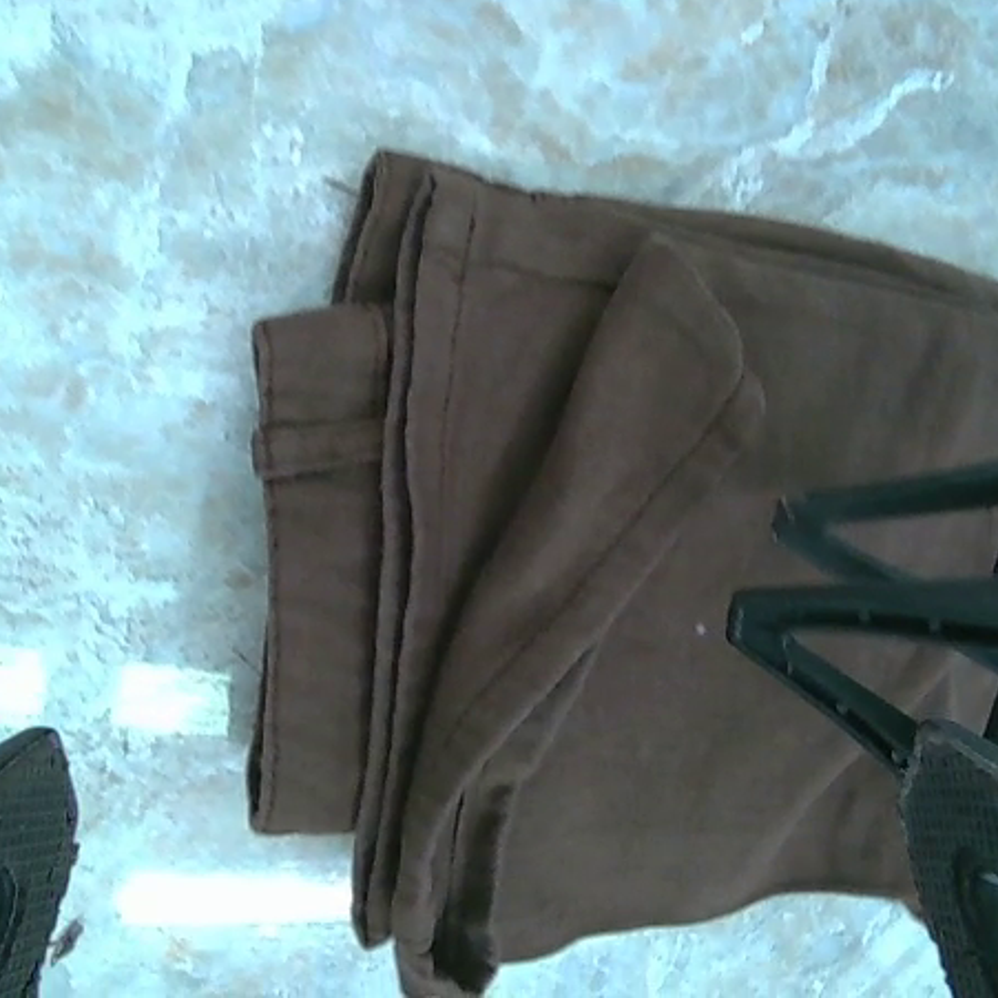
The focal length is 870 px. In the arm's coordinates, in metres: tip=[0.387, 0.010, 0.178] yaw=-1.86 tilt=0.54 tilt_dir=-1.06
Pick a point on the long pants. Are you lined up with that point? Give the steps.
Long pants: at (587, 600)
Where the gripper would land: (279, 563)
Gap right in the image ≈ 0.077 m
Gap up in the image ≈ -0.013 m
Image right, in the arm's axes = (cos(yaw), sin(yaw)) = (cos(-1.86), sin(-1.86)) = (-0.285, -0.958)
Image up, in the arm's axes = (-sin(yaw), cos(yaw)) = (0.958, -0.285)
Move = gap right × image right + gap up × image up = 0.077 × (-0.285, -0.958) + (-0.013) × (0.958, -0.285) = (-0.034, -0.070) m
New position = tip + move = (0.387, 0.010) + (-0.034, -0.070) = (0.353, -0.060) m
Distance to move = √((-0.034)² + (-0.070)²) = 0.078 m
Lined up (within 0.02 m)? 0.078 ≥ 0.02, so no
